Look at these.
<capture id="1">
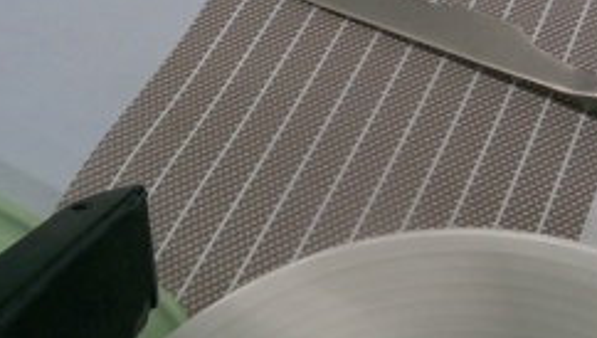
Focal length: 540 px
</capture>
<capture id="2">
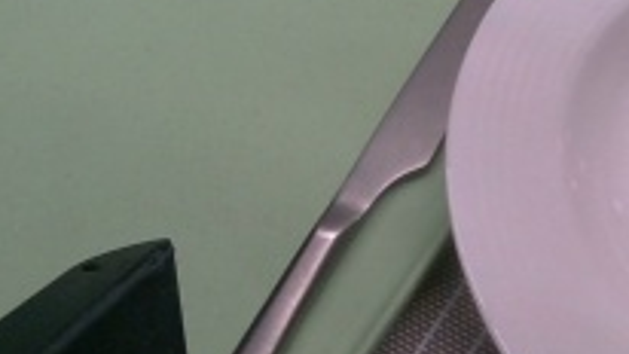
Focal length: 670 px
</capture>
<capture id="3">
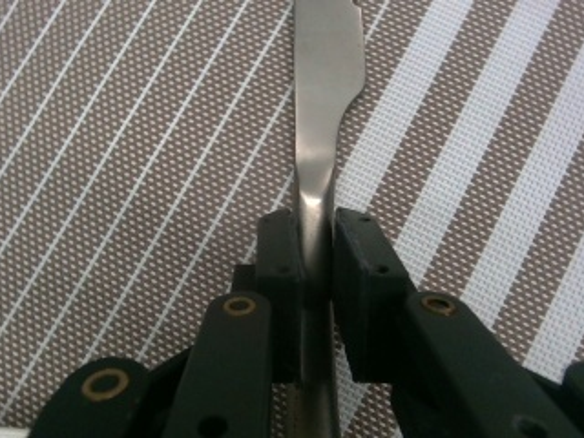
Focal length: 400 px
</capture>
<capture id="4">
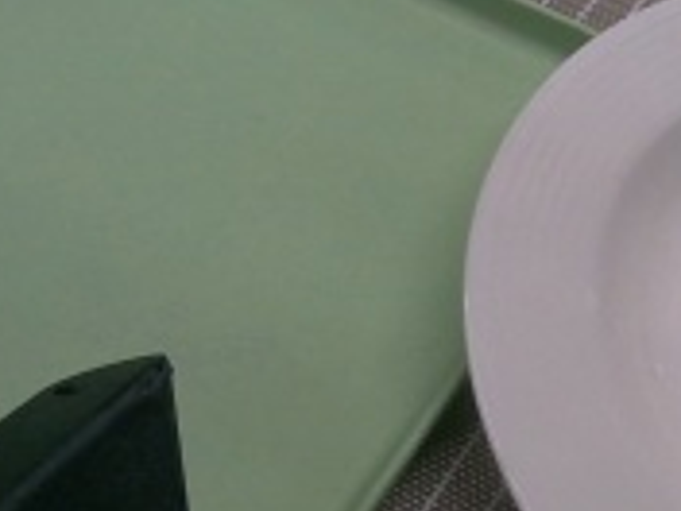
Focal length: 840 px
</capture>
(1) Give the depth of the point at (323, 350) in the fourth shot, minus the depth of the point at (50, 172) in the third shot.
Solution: 10.7 cm.
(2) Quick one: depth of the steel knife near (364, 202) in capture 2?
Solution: Approximately 20.6 cm.
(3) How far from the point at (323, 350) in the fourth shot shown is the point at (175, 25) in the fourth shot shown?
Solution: Approximately 12.9 cm.
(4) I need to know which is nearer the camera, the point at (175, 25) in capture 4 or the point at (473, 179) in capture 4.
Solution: The point at (473, 179) in capture 4.
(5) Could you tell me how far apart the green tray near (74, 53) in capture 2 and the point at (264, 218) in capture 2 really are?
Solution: Approximately 11.0 cm.
